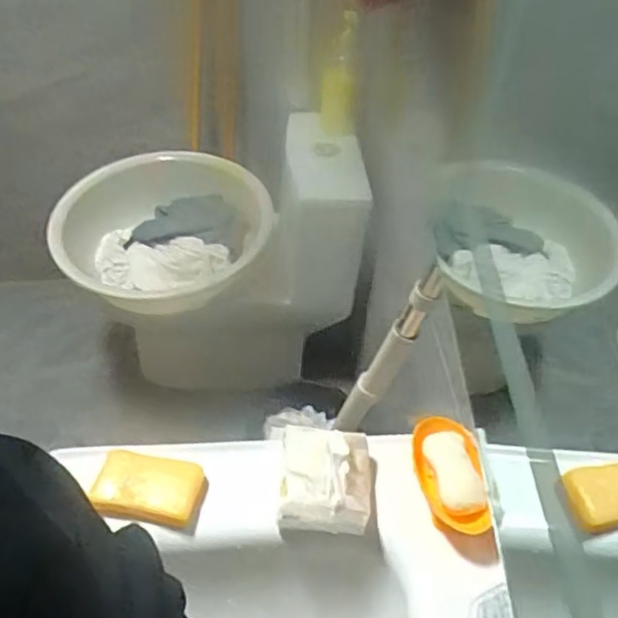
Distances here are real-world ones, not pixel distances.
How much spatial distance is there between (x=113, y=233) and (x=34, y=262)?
54.8 cm

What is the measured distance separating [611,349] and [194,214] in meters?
1.290

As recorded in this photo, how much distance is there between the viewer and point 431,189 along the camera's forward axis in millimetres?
1557

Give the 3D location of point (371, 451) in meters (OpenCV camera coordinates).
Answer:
(0.070, 0.159, 0.702)

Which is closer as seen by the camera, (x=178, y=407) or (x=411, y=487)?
(x=411, y=487)

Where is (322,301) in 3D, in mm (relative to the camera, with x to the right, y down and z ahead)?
(32, -18, 1474)

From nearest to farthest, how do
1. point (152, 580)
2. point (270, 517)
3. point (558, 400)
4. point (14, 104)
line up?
point (152, 580) < point (270, 517) < point (14, 104) < point (558, 400)

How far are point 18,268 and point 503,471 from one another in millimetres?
1573

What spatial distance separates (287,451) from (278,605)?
160 millimetres

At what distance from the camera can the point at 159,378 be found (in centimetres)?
175.6

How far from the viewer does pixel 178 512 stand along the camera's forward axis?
624 millimetres

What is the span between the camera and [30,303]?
184.2 centimetres

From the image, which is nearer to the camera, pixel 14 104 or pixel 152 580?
pixel 152 580

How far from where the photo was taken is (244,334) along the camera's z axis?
1.613m

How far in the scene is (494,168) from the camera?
143.3cm

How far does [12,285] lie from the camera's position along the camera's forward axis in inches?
72.57

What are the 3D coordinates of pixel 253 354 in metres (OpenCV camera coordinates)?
(-0.143, 0.118, 1.629)

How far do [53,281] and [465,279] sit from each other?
1.177 m

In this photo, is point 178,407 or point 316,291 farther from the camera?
point 178,407

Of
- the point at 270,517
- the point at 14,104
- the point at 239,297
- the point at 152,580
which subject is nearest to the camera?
the point at 152,580

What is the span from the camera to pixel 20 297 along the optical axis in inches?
72.47

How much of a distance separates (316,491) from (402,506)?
0.111 m

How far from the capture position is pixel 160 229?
1404mm
